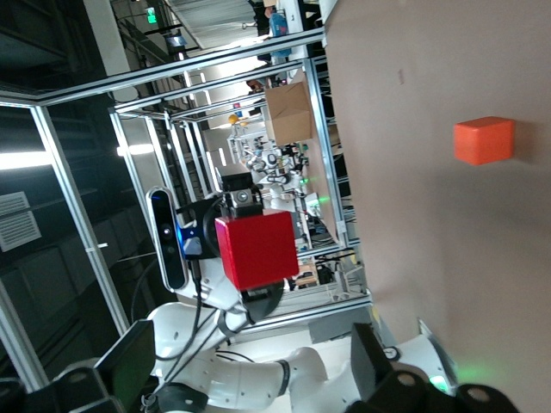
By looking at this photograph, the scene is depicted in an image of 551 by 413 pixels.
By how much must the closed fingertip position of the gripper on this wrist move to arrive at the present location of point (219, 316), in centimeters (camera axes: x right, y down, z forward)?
(-7.7, 10.3, 33.4)

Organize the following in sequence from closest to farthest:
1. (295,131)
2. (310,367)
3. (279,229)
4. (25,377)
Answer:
1. (279,229)
2. (310,367)
3. (25,377)
4. (295,131)

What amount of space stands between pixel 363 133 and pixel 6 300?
1147mm

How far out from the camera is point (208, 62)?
1.315 meters

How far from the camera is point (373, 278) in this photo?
54.49 inches

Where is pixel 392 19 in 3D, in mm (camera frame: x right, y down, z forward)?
(230, -380, 665)

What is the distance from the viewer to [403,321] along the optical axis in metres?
1.081

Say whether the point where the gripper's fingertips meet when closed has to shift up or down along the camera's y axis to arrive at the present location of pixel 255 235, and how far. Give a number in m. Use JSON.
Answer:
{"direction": "up", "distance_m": 0.037}

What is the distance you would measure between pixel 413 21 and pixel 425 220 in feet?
1.304

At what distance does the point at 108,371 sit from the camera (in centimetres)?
11.3

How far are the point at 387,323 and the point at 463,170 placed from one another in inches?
36.60

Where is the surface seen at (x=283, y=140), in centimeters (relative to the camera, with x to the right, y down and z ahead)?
(4.2, -47.2, 234.4)

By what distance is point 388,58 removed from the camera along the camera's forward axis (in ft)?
2.386

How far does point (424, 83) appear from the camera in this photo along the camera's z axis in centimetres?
59.7

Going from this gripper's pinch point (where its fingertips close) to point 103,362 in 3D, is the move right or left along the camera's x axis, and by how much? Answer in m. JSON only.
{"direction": "left", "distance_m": 0.049}

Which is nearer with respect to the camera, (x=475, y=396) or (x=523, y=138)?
(x=475, y=396)

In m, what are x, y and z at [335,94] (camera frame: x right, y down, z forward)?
(0.224, -0.443, 1.294)

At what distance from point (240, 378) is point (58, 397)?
77.6 cm

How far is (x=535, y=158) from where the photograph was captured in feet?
1.268

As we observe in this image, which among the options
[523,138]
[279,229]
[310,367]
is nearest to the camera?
[279,229]

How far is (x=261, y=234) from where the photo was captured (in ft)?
0.915

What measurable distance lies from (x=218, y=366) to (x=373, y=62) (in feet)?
2.707

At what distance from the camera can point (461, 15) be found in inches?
17.93

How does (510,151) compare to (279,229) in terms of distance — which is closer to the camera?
(279,229)

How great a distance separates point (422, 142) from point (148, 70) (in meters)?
1.094

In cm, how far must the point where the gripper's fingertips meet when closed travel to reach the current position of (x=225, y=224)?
12.2

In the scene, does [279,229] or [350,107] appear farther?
[350,107]
